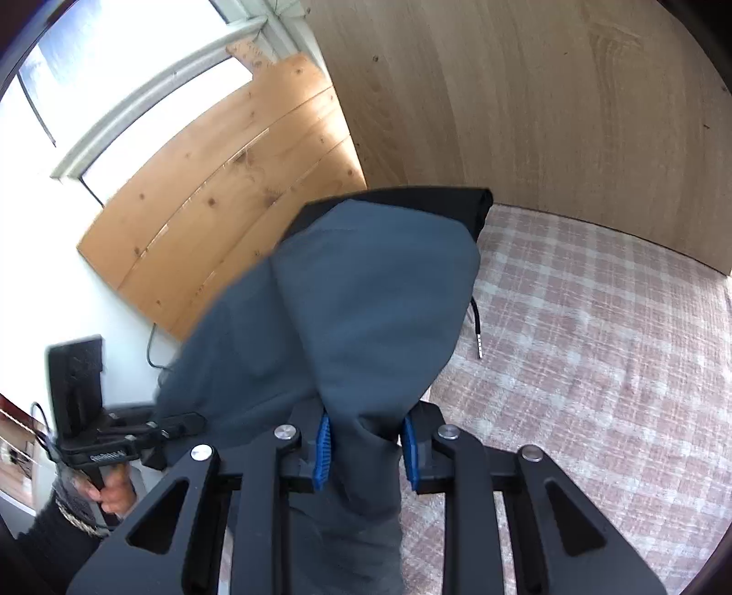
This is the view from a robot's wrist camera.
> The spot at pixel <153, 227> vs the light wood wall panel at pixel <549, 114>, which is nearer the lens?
Pretty sure it's the light wood wall panel at pixel <549, 114>.
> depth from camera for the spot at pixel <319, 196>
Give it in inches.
Approximately 16.4 inches.
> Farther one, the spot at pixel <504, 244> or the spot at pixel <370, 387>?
That's the spot at pixel <504, 244>.
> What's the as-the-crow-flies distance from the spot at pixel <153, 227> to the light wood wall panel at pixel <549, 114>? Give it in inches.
About 18.5 inches apart.
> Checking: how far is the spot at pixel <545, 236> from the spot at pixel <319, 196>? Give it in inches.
About 12.9 inches apart.
